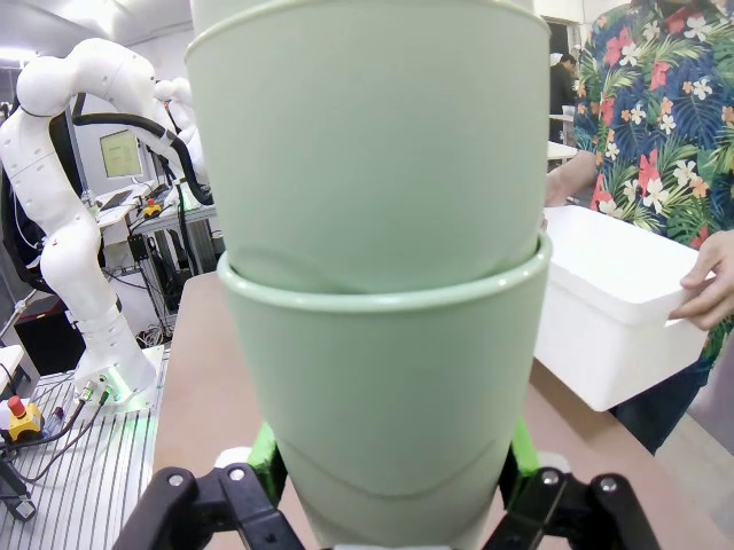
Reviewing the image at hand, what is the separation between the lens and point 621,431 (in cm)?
43.9

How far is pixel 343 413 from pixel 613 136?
2.310 ft

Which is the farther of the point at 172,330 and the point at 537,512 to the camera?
the point at 172,330

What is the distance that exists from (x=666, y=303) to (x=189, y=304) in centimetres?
87.4

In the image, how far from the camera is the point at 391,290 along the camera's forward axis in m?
0.07

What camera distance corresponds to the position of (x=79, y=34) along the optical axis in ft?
10.78

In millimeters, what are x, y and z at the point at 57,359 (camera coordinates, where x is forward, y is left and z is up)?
(1807, 1707, -406)

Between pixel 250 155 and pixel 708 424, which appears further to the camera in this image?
pixel 708 424

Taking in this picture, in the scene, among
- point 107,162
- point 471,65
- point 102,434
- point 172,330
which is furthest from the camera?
point 107,162

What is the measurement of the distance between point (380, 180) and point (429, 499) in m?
0.08

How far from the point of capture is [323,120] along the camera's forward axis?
0.06m

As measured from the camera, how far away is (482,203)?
0.07 m

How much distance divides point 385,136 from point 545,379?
57.4 centimetres

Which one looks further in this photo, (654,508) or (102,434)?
(102,434)

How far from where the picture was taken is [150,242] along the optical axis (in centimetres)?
225.3

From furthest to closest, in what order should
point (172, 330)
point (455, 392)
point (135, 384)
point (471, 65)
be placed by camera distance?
point (172, 330) > point (135, 384) > point (455, 392) > point (471, 65)

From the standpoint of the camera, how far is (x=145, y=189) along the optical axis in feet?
8.46

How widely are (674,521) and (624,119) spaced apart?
58.1cm

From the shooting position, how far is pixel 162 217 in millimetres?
2040

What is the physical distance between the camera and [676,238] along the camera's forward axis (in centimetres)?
48.4

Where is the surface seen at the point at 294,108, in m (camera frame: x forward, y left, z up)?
(0.058, 0.011, 0.027)

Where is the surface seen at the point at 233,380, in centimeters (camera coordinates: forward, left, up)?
(62.6, 21.4, -15.2)
